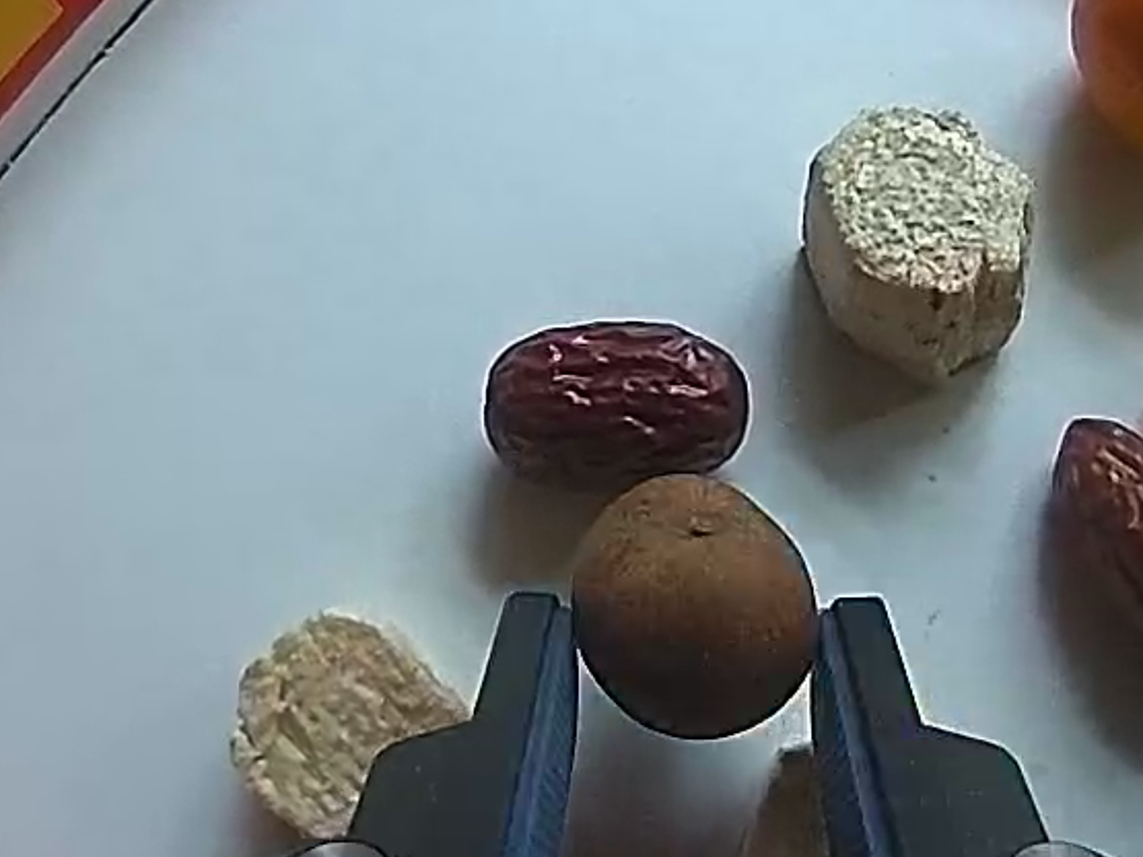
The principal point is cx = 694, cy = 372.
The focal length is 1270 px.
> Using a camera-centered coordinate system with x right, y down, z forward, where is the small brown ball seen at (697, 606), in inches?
[0.0, 1.0, 4.5]
